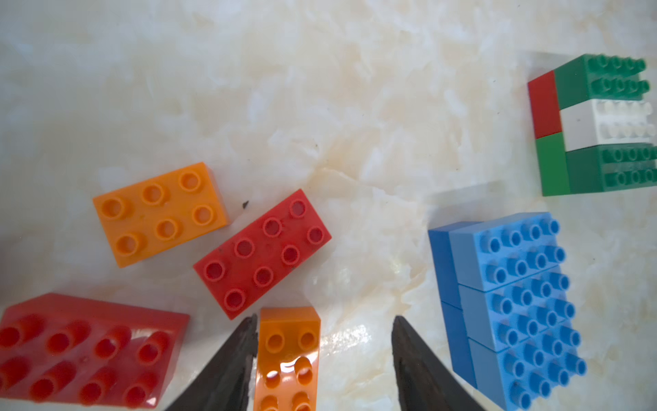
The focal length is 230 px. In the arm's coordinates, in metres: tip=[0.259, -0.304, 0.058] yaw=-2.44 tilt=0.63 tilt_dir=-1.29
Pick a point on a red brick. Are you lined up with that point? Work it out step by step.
Red brick: at (262, 254)
Where the gripper would land if lowered vertically: (304, 297)
Offset right in the picture ≈ -0.026 m
Offset up in the picture ≈ 0.027 m
Picture right, in the arm's axes = (cos(yaw), sin(yaw)) = (cos(-2.44), sin(-2.44)) = (-0.764, -0.645)
Picture up, in the arm's axes = (-sin(yaw), cos(yaw)) = (0.645, -0.764)
Move = offset right × picture right + offset up × picture up = -0.026 × (-0.764, -0.645) + 0.027 × (0.645, -0.764) = (0.037, -0.004) m
New position = tip + move = (0.259, -0.304) + (0.037, -0.004) = (0.296, -0.308) m
Length of the move = √(0.037² + (-0.004)²) = 0.037 m
Lined up (within 0.02 m)? 0.037 ≥ 0.02, so no
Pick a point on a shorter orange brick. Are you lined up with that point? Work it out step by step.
Shorter orange brick: at (159, 213)
Where the gripper would land if lowered vertically: (304, 297)
Offset right in the picture ≈ -0.071 m
Offset up in the picture ≈ 0.046 m
Picture right, in the arm's axes = (cos(yaw), sin(yaw)) = (cos(-2.44), sin(-2.44)) = (-0.764, -0.645)
Picture up, in the arm's axes = (-sin(yaw), cos(yaw)) = (0.645, -0.764)
Move = offset right × picture right + offset up × picture up = -0.071 × (-0.764, -0.645) + 0.046 × (0.645, -0.764) = (0.084, 0.011) m
New position = tip + move = (0.259, -0.304) + (0.084, 0.011) = (0.343, -0.293) m
Length of the move = √(0.084² + 0.011²) = 0.085 m
Lined up (within 0.02 m)? 0.085 ≥ 0.02, so no
